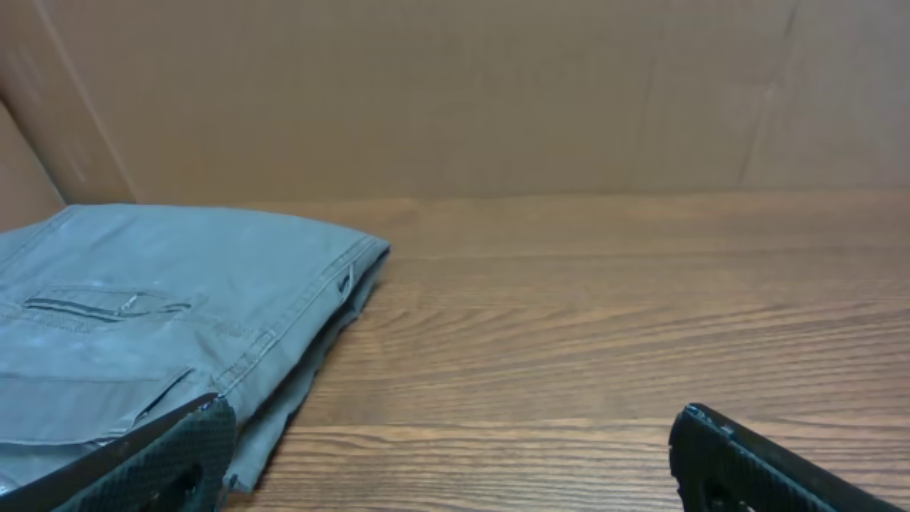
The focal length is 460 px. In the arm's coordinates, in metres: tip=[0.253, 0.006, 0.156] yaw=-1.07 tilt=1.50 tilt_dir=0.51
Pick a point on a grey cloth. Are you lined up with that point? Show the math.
Grey cloth: pixel (172, 303)
Spot straight below the gripper: below the picture
Gap right in the picture ≈ -0.194 m
Gap up in the picture ≈ 0.186 m
Picture right, in the arm's axes = (cos(yaw), sin(yaw)) = (cos(-1.07), sin(-1.07)) = (0.480, -0.877)
Picture up, in the arm's axes = (-sin(yaw), cos(yaw)) = (0.877, 0.480)
Move = gap right · picture right + gap up · picture up = -0.194 · (0.480, -0.877) + 0.186 · (0.877, 0.480) = (0.070, 0.259) m
Goal = tip + move = (0.253, 0.006) + (0.070, 0.259) = (0.323, 0.265) m
Distance to move = √(0.070² + 0.259²) = 0.268 m
Lined up (within 0.02 m)? 0.268 ≥ 0.02, so no
